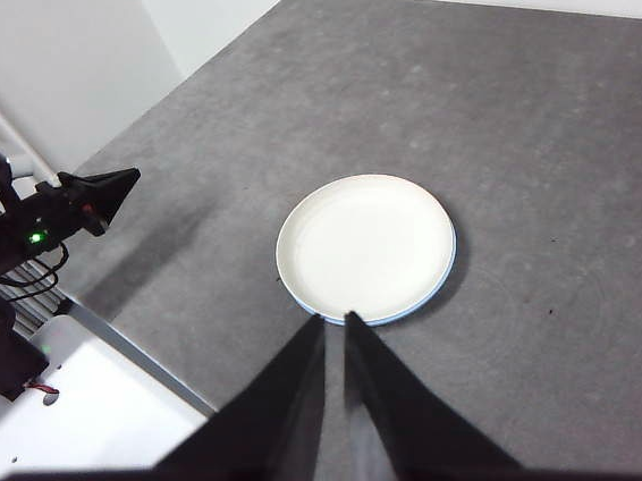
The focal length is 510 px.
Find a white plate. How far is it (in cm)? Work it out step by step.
Location: (364, 247)
Edges: (287, 289), (444, 210)
Size in the image = √((444 − 287)² + (289 − 210)²) = 176 px
Physical size ≈ 19.8 cm
Distance from the camera = focal length × physical size / size in the image = 510 × 19.8 / 176 = 57.4 cm
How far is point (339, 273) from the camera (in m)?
0.580
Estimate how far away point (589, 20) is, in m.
0.782
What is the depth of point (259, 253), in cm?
64.3
